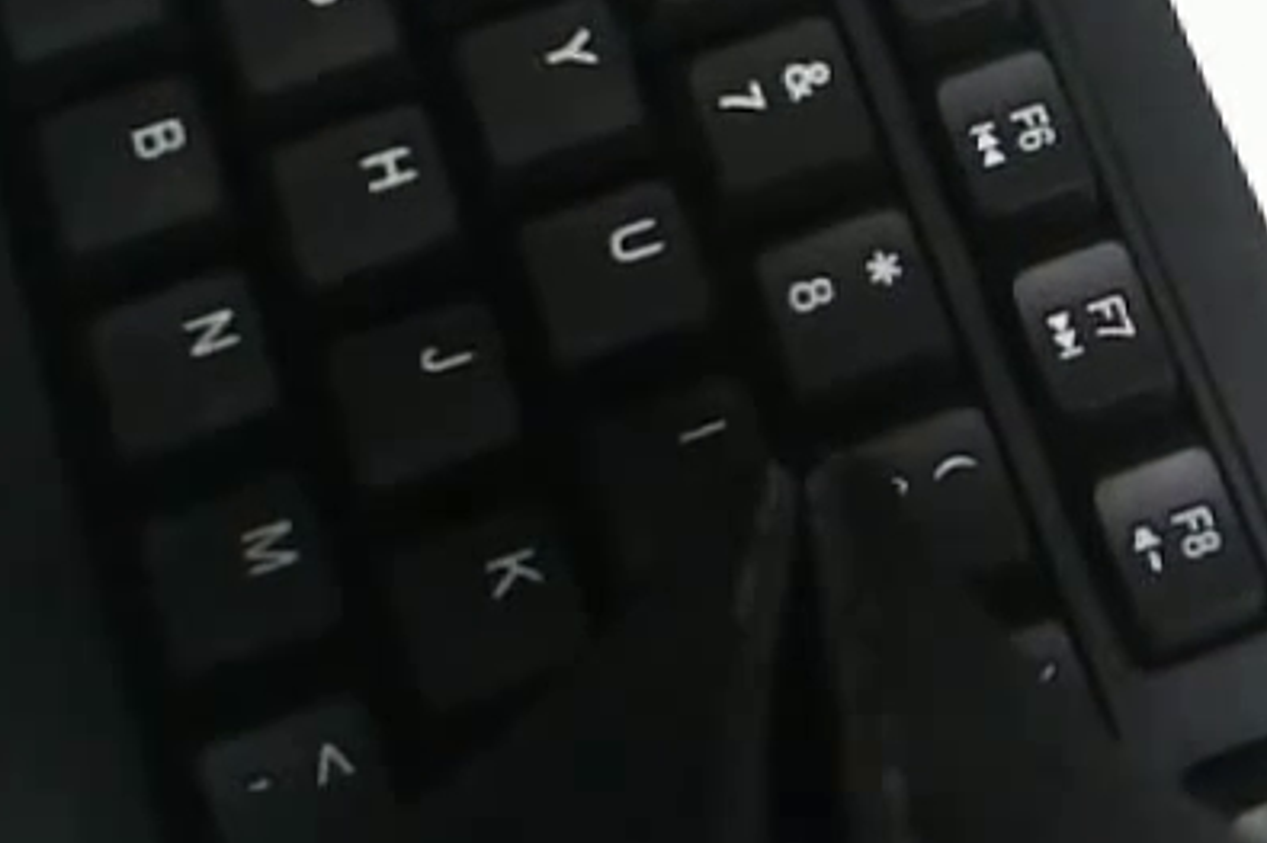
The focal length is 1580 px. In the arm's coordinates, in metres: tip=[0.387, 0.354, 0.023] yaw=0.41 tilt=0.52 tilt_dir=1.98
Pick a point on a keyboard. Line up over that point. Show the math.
Keyboard: pixel (463, 36)
Spot straight below the gripper: (792, 640)
Offset right in the image ≈ -0.031 m
Offset up in the image ≈ 0.053 m
Image right, in the arm's axes = (cos(yaw), sin(yaw)) = (cos(0.41), sin(0.41)) = (0.917, 0.399)
Image up, in the arm's axes = (-sin(yaw), cos(yaw)) = (-0.399, 0.917)
Move = offset right × image right + offset up × image up = -0.031 × (0.917, 0.399) + 0.053 × (-0.399, 0.917) = (-0.050, 0.036) m
Goal = tip + move = (0.387, 0.354) + (-0.050, 0.036) = (0.337, 0.390) m
Length of the move = √((-0.050)² + 0.036²) = 0.062 m
Already lined up (within 0.02 m)? 0.062 ≥ 0.02, so no
